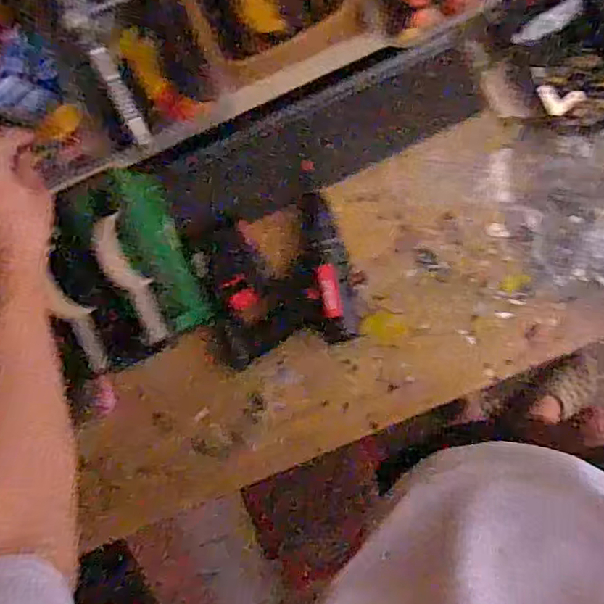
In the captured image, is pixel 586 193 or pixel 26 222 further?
pixel 586 193

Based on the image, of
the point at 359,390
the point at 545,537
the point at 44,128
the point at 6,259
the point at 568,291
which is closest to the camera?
the point at 545,537

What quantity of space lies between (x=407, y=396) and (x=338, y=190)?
26.8 centimetres

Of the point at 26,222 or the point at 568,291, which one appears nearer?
the point at 26,222

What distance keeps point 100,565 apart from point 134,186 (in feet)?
1.459

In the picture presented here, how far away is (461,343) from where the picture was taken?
681mm

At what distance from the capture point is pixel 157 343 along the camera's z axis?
0.719 meters

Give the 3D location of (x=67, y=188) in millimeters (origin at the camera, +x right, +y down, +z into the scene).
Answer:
(-238, -120, 630)

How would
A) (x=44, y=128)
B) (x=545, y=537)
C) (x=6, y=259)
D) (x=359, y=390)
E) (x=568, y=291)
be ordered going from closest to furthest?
(x=545, y=537)
(x=6, y=259)
(x=44, y=128)
(x=568, y=291)
(x=359, y=390)

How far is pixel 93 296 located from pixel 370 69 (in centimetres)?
41.0

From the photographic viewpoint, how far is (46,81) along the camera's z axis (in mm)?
575

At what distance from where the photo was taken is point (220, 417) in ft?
2.451

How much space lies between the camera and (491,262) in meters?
0.675

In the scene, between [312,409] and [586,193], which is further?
[312,409]

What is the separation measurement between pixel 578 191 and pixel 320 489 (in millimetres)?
483

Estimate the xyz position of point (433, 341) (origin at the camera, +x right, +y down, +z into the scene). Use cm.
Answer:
(16.3, 4.7, 69.2)

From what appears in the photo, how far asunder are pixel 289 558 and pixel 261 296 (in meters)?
0.319

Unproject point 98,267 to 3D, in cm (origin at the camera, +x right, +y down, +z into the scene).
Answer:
(-21.9, -4.1, 67.1)

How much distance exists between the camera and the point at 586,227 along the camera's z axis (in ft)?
2.115

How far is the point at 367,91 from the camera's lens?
0.673 m

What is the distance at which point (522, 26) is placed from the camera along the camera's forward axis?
0.618m

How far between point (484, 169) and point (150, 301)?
0.428 m

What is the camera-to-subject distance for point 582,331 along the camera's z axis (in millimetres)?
649
